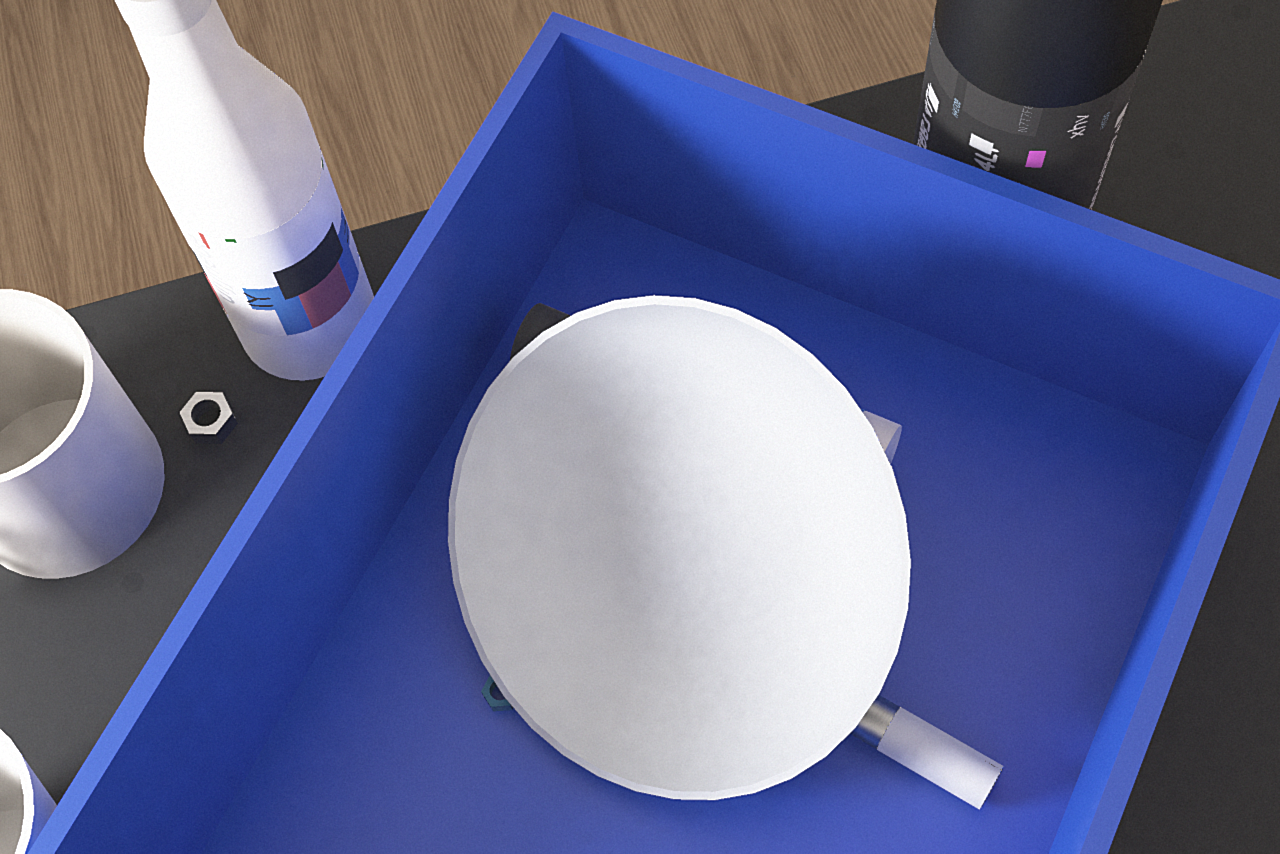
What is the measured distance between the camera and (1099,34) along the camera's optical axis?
585mm

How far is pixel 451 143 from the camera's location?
5.937 ft

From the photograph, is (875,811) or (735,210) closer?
(875,811)

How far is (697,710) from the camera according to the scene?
0.674 metres

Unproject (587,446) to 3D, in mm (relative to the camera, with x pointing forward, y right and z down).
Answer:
(688, -20, 8)

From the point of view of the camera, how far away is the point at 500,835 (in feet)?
2.183

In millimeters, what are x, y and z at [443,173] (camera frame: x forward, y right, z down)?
(1794, -199, -256)

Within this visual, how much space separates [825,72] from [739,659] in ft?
4.091

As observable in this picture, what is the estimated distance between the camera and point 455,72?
184.8 cm

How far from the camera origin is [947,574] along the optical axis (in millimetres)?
702

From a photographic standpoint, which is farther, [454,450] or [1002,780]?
[454,450]

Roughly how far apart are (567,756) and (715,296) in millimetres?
211

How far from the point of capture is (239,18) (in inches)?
74.44

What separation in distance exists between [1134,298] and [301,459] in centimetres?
30.8

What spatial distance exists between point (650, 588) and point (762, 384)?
96mm

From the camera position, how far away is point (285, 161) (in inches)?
24.90
